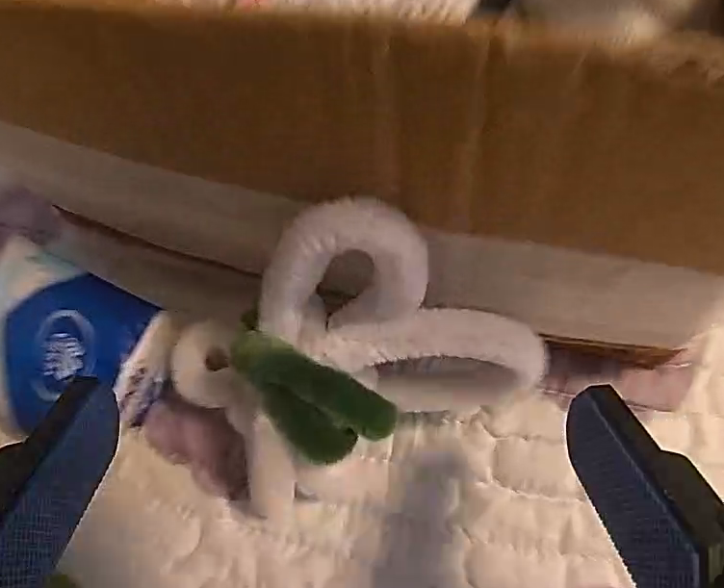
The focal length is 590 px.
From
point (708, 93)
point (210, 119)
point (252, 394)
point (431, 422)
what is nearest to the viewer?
point (708, 93)

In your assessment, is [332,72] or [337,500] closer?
[332,72]

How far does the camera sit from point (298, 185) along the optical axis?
4.26 inches

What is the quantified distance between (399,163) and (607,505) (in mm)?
72

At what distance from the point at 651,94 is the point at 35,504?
10.6 centimetres

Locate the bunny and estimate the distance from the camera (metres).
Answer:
[346, 345], 0.125 metres

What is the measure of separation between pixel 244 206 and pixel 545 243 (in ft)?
0.20

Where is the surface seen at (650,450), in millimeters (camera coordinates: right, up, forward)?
(48, -28, 90)

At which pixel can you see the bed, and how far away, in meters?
(305, 585), 0.138 meters

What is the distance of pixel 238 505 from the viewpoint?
149 mm

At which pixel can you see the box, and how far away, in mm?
(403, 114), 85 mm

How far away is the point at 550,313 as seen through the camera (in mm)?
128

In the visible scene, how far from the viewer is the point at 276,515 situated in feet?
0.48

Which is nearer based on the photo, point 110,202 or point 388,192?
point 388,192

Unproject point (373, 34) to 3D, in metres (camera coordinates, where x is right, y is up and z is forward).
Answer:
(0.002, 0.034, 0.073)

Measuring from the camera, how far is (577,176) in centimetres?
8.7

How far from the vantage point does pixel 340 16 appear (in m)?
0.07

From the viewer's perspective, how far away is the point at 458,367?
0.14 meters

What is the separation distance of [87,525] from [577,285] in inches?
5.54

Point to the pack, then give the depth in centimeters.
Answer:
(55, 345), 15.1 centimeters

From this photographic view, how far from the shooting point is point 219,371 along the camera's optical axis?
5.90 inches
